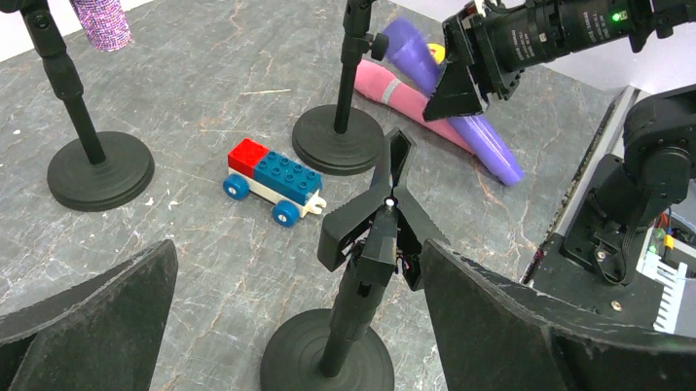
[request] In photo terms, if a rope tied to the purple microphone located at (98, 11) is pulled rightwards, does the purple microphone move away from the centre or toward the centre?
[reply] toward the centre
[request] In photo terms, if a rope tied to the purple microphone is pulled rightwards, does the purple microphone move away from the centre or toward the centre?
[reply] toward the centre
